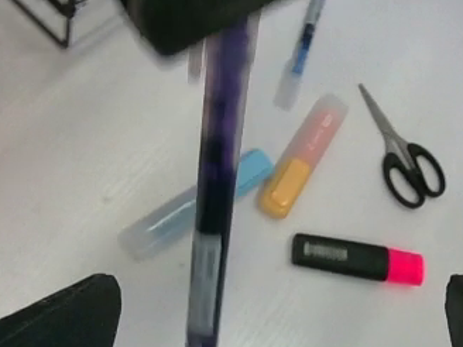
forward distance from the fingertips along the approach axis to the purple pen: 0.022 meters
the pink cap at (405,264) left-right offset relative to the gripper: right 0.085 meters
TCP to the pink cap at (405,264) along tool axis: 0.160 meters
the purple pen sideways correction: left 0.009 meters
